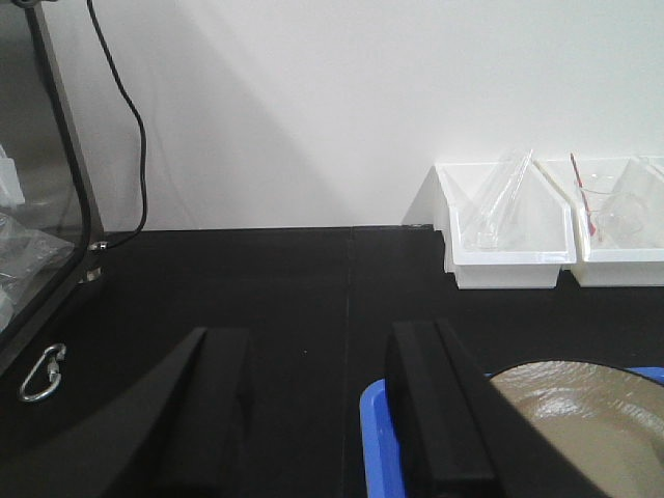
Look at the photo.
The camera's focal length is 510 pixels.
Which sits closer to the camera, the spot at pixel (430, 429) or the spot at pixel (587, 453), in this frame?
The spot at pixel (430, 429)
Distance from the spot at pixel (92, 227) to the spot at pixel (256, 35) (cm)?
About 38.5 centimetres
Compared with the spot at pixel (40, 297), is the spot at pixel (340, 103) closer to the camera?
Nope
In this image, which is closer: the spot at pixel (23, 387) or the spot at pixel (92, 227)?
The spot at pixel (23, 387)
I want to know how far the spot at pixel (256, 35) is from the camera. Give it in cm.
About 78.3 centimetres
Find the real distance, not the image one, between the spot at pixel (430, 429) and the spot at pixel (40, 297). Give it in cm.
About 67.9 centimetres
